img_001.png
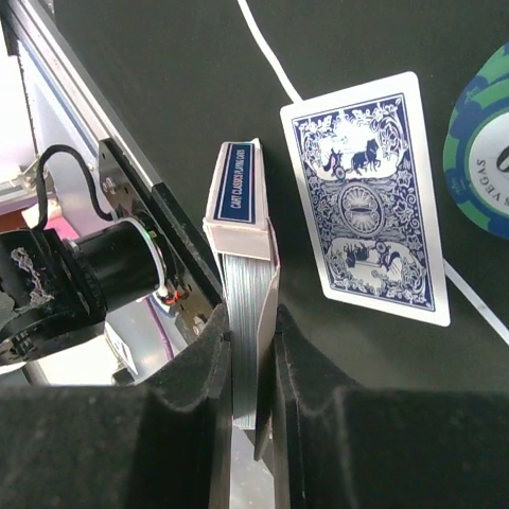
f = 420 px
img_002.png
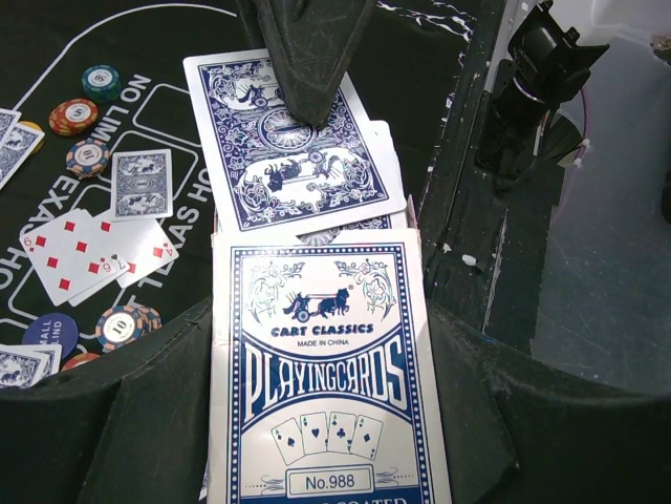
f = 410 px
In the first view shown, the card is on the right.
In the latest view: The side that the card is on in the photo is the left.
